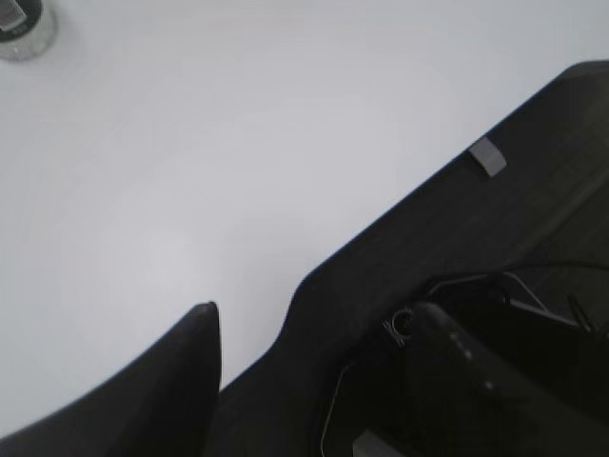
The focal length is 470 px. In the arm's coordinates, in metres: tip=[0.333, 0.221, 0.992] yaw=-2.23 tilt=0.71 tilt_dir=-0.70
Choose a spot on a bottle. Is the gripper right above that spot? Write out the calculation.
Bottle: pixel (19, 23)
Going straight down, the gripper lands at: (294, 374)
Offset right in the picture ~ -0.206 m
Offset up in the picture ~ 0.232 m
Picture right, in the arm's axes = (cos(yaw), sin(yaw)) = (cos(-2.23), sin(-2.23)) = (-0.612, -0.790)
Picture up, in the arm's axes = (-sin(yaw), cos(yaw)) = (0.790, -0.612)
Move = offset right * picture right + offset up * picture up = -0.206 * (-0.612, -0.790) + 0.232 * (0.790, -0.612) = (0.309, 0.021) m
New position = tip + move = (0.333, 0.221) + (0.309, 0.021) = (0.642, 0.242) m
Length of the move = sqrt(0.309**2 + 0.021**2) = 0.310 m
Lined up (within 0.02 m)? 0.310 >= 0.02, so no
